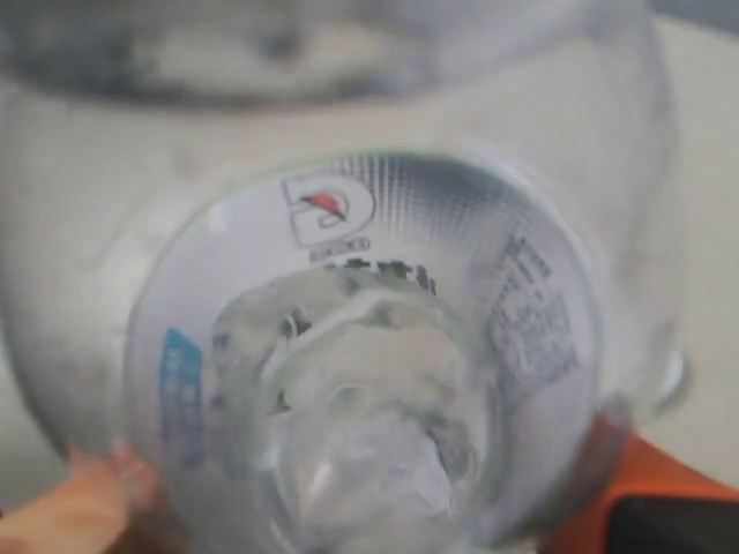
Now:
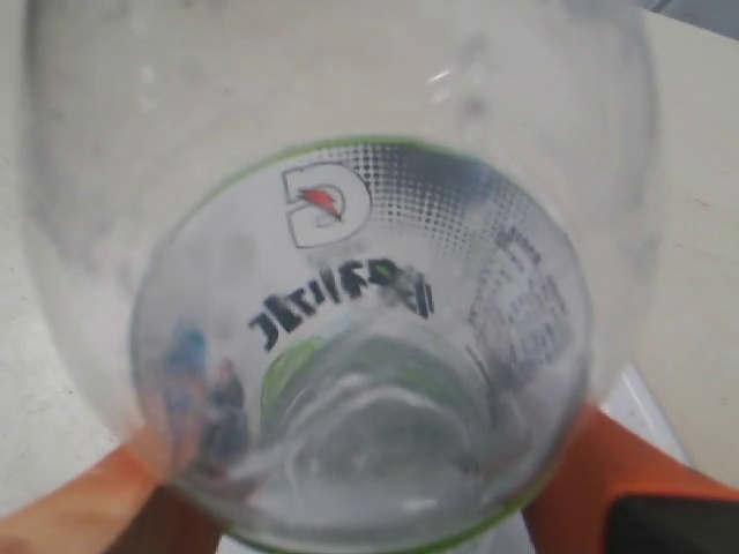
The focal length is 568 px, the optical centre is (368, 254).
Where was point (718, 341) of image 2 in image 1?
[623, 197]
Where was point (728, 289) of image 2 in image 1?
[629, 169]
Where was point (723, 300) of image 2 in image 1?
[626, 175]
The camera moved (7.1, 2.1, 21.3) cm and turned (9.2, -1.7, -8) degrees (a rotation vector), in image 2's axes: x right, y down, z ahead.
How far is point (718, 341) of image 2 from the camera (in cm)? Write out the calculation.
Same point in image 1: (623, 197)
Lens distortion: small
With the camera's turn undone = (623, 197) rotated by (-9.2, 1.7, 8) degrees = (643, 326)
Disparity in x = 643 - 718 = -75 px
Pixels from centre = 643 - 368 = 275 px
Depth = (focal length · move right - pixels from centre · move ahead) / disparity = (568 · 7.1 - 275 · 21.3) / (-75) = (4032.8 - 5857.5) / (-75) = -1824.7 / (-75) = 24.3 cm
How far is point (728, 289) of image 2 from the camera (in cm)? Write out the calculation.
Same point in image 1: (629, 169)
Lens distortion: small
With the camera's turn undone = (629, 169) rotated by (-9.2, 1.7, 8) degrees = (651, 299)
Disparity in x = 651 - 728 = -77 px
Pixels from centre = 651 - 368 = 283 px
Depth = (focal length · move right - pixels from centre · move ahead) / disparity = (568 · 7.1 - 283 · 21.3) / (-77) = (4032.8 - 6027.9) / (-77) = -1995.1 / (-77) = 25.9 cm
